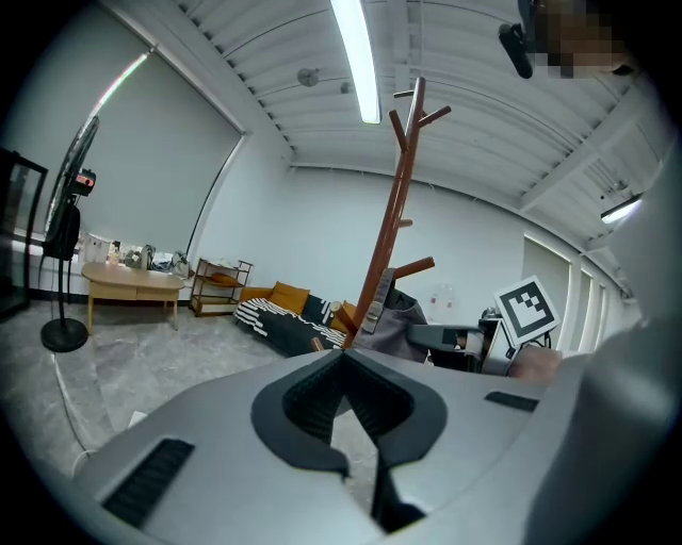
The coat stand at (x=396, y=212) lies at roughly 0.29 m from the camera.
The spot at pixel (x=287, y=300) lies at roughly 2.06 m from the camera.
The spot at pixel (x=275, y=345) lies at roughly 1.54 m from the camera.
